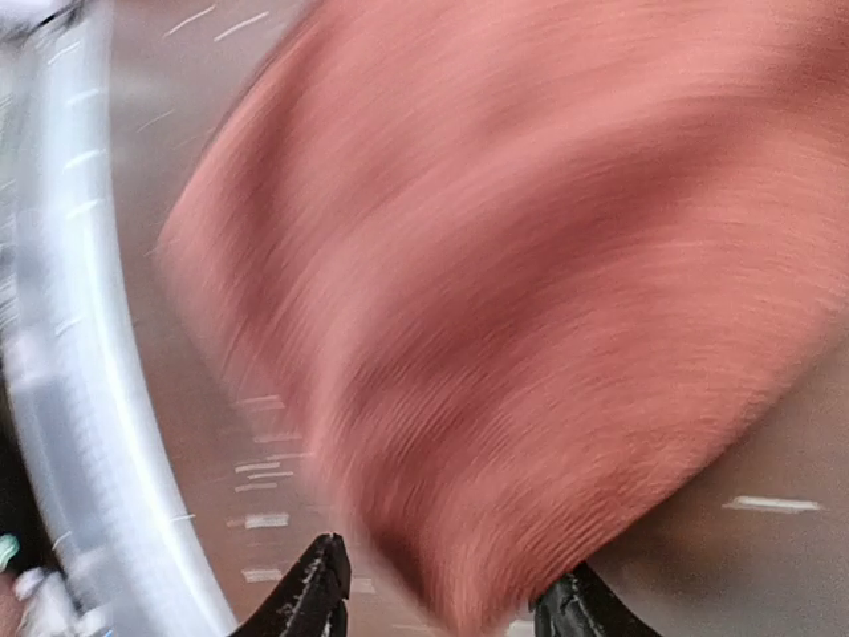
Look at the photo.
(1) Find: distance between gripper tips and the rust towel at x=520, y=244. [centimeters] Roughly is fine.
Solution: 7
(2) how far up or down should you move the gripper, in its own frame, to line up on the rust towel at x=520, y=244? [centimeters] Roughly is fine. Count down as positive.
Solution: -7
